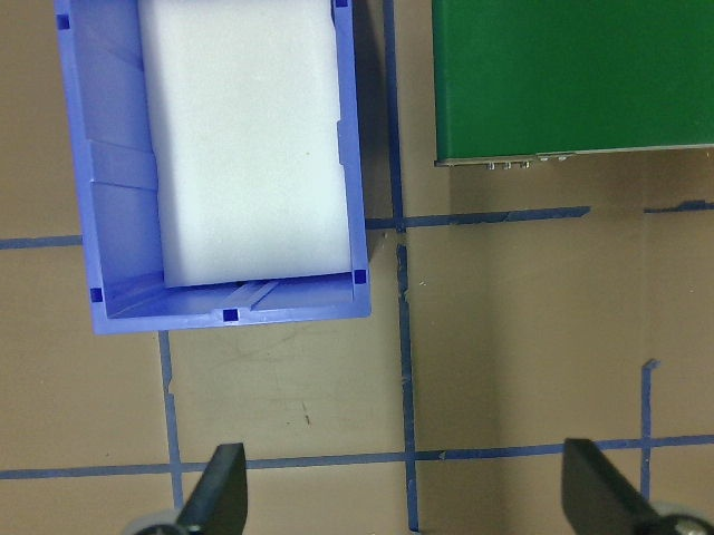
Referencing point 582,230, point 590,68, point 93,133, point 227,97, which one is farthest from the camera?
point 582,230

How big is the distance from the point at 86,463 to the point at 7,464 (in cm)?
8.5

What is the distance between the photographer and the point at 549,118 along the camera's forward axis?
420 millimetres

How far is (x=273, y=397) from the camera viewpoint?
20.57 inches

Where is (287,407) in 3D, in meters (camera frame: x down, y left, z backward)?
(0.141, 0.075, -0.523)

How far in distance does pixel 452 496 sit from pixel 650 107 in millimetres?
409

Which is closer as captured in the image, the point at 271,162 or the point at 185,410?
the point at 271,162

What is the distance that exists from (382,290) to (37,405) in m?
0.373

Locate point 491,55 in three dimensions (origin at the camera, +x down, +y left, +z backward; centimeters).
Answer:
(-17.2, -10.5, -41.6)

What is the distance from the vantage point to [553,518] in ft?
1.746

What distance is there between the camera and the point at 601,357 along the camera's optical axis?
0.512m

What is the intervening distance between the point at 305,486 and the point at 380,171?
0.330 metres

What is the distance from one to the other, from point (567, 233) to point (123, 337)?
450 mm

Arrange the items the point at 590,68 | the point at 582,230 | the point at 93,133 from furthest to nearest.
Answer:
the point at 582,230, the point at 590,68, the point at 93,133

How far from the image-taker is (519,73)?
417 mm

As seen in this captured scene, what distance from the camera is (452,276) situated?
1.658 feet

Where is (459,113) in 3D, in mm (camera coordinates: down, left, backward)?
(-127, -80, -422)

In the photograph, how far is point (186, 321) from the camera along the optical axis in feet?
1.223

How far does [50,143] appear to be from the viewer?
497mm

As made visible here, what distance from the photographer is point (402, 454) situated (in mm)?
527

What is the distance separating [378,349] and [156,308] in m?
0.215

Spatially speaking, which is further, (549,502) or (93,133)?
(549,502)

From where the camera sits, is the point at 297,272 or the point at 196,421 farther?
the point at 196,421
